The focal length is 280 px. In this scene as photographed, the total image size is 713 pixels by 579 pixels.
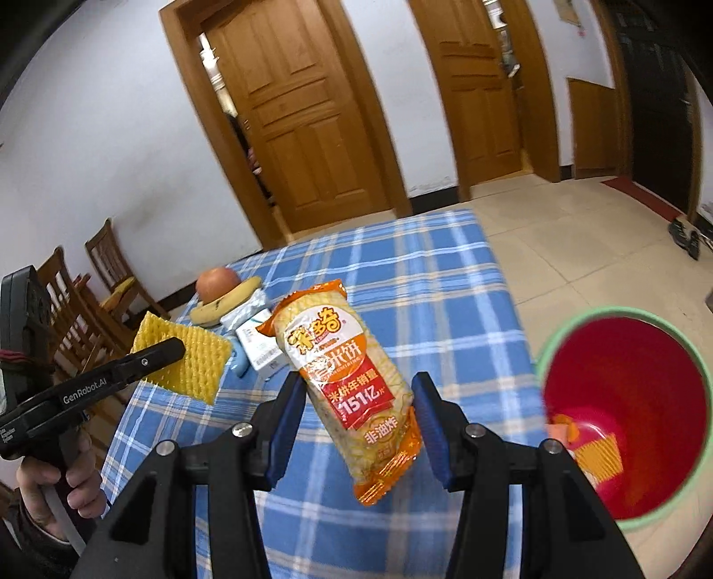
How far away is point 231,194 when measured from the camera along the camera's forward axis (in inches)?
55.77

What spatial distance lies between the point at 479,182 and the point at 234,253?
75.01 inches

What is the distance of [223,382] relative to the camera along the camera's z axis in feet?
0.960

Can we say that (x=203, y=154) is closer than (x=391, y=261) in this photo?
No

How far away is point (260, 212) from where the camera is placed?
5.178 ft

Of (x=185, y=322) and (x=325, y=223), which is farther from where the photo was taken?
(x=325, y=223)

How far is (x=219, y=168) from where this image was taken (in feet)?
4.246

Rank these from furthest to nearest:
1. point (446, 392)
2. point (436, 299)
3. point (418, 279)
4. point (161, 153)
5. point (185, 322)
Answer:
1. point (161, 153)
2. point (185, 322)
3. point (418, 279)
4. point (436, 299)
5. point (446, 392)

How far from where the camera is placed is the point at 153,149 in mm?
1089

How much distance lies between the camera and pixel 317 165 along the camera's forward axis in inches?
65.84

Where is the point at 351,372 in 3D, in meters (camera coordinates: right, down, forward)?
(-0.002, 0.026, 0.112)

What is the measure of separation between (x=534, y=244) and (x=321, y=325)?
55.54 inches

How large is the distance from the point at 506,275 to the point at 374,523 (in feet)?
3.785

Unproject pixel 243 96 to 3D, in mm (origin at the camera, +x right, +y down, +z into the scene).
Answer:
(-762, -1430, 1299)

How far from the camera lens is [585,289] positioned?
0.847 metres

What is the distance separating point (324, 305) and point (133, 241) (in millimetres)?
2091

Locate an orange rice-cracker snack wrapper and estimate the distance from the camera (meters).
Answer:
(352,383), 0.110 meters

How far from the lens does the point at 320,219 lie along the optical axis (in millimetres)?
1941
